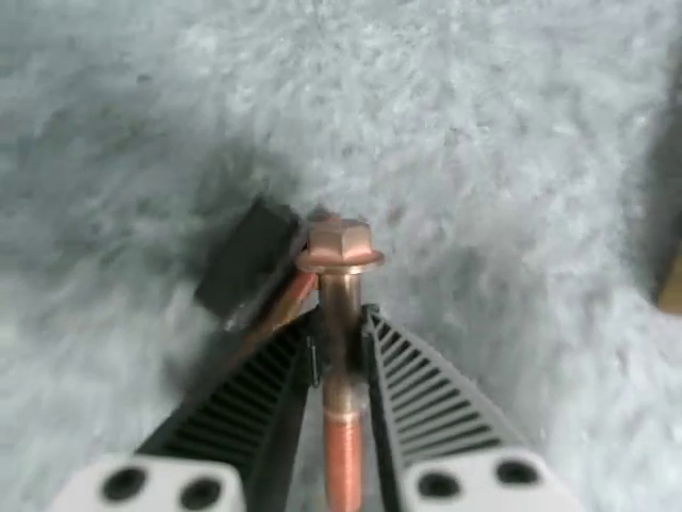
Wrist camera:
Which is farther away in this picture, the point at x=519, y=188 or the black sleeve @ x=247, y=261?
The point at x=519, y=188.
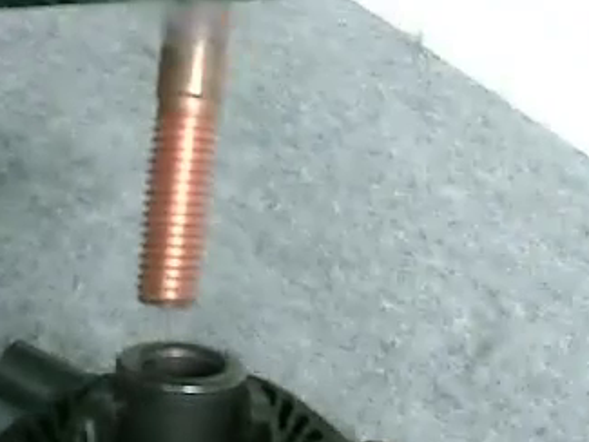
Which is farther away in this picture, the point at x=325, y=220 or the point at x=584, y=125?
The point at x=584, y=125.
